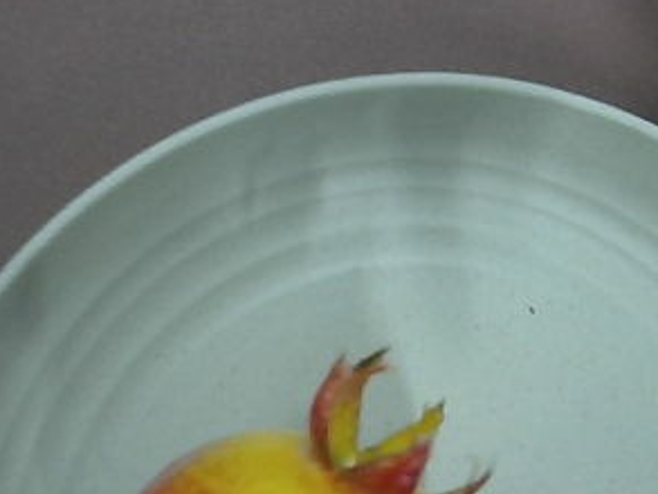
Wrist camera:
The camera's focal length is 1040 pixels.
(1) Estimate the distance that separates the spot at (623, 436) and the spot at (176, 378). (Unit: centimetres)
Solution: 10.4
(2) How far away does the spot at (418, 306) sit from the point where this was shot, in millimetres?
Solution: 239
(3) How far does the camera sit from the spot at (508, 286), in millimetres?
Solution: 241
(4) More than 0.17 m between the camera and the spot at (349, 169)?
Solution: Yes.
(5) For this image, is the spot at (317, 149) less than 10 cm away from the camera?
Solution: No.
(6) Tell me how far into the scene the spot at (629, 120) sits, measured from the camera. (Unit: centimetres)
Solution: 21.9
